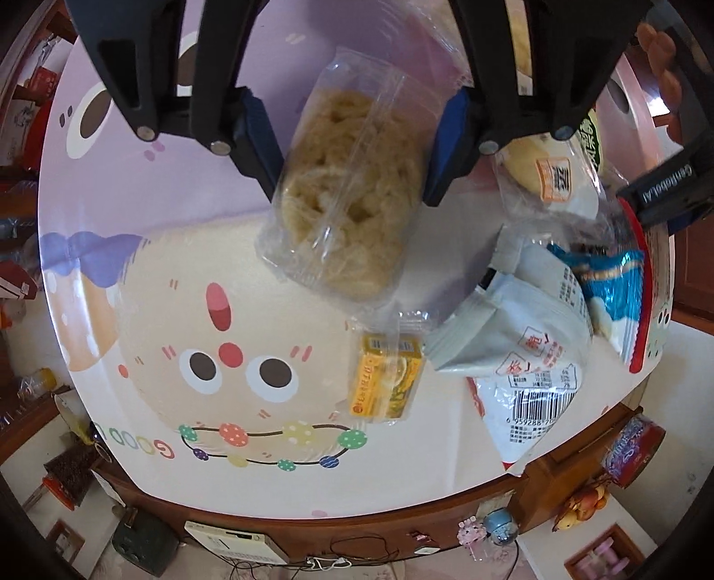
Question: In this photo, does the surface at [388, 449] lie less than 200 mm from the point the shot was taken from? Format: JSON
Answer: {"estimate": true}

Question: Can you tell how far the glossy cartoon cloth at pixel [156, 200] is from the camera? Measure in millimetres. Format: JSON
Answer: {"estimate_mm": 119}

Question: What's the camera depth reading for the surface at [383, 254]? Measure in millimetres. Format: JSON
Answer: {"estimate_mm": 103}

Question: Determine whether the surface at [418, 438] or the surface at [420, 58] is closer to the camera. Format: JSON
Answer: {"estimate": "surface at [420, 58]"}

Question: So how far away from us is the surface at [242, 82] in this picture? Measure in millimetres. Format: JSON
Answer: {"estimate_mm": 114}

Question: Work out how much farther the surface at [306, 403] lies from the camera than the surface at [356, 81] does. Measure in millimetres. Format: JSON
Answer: {"estimate_mm": 38}

